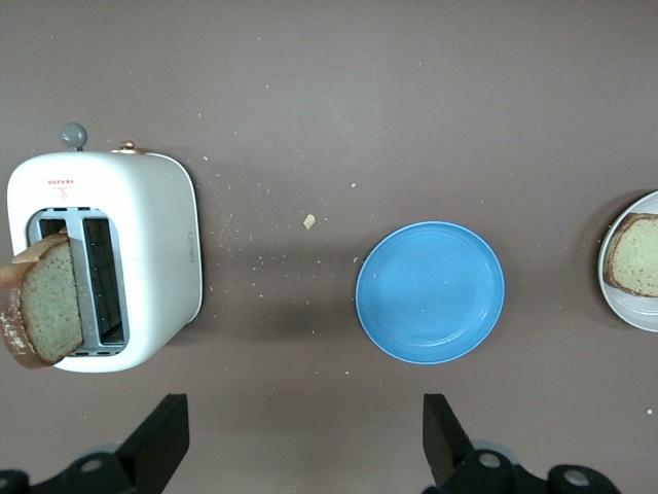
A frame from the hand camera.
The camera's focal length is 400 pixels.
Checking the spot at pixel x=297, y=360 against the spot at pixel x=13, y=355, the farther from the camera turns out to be the spot at pixel x=297, y=360.
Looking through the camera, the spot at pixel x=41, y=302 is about 34.2 centimetres away.
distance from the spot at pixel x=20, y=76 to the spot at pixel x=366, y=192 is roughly 46.4 centimetres
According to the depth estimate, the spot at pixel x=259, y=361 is 57.6 centimetres from the camera.
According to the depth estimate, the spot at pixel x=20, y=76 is 50.1 centimetres from the camera.
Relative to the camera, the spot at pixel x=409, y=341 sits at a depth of 56.2 centimetres.
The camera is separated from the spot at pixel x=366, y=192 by 52.9 centimetres.
